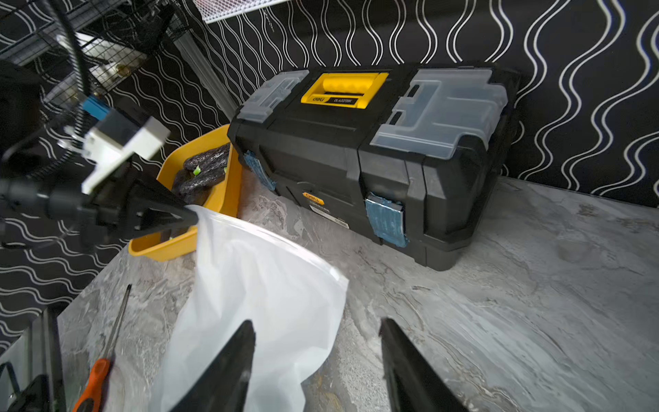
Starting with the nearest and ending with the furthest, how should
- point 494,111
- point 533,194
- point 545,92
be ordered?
point 494,111
point 545,92
point 533,194

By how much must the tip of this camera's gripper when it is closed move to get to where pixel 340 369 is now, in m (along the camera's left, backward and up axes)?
(-0.027, -0.206, -0.155)

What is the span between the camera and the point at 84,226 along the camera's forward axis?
0.248 meters

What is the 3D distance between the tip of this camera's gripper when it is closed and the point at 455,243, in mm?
194

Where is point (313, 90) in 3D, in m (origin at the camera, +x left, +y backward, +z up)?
(0.009, -0.362, 0.162)

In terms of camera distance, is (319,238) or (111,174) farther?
(319,238)

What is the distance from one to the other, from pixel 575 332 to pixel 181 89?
95.1cm

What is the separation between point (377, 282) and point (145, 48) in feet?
2.221

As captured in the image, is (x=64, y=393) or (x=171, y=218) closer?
(x=171, y=218)

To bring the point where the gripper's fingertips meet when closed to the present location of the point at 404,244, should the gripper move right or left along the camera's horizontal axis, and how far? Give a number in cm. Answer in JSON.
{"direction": "right", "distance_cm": 10.3}

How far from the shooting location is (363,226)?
34.6cm

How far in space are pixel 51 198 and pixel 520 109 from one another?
567 mm

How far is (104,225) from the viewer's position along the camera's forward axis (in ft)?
0.840

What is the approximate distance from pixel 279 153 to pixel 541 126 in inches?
14.38

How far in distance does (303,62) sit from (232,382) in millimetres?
524

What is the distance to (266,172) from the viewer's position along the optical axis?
40.7 centimetres

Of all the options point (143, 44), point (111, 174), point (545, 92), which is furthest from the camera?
point (143, 44)

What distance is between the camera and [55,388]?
0.440m

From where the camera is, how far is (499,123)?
243mm

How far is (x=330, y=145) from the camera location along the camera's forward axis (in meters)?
0.276

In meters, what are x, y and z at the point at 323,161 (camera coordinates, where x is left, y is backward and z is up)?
(-0.004, -0.284, 0.046)

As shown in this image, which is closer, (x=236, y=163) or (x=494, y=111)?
(x=494, y=111)

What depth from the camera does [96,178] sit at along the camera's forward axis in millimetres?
244

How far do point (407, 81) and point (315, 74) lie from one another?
6.55 inches

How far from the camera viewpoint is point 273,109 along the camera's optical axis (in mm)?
374

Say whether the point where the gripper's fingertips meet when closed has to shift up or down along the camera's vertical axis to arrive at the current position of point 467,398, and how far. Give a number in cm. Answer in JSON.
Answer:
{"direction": "down", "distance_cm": 14.5}

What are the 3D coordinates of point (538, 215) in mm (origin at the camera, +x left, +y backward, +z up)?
(-306, -322, -18)
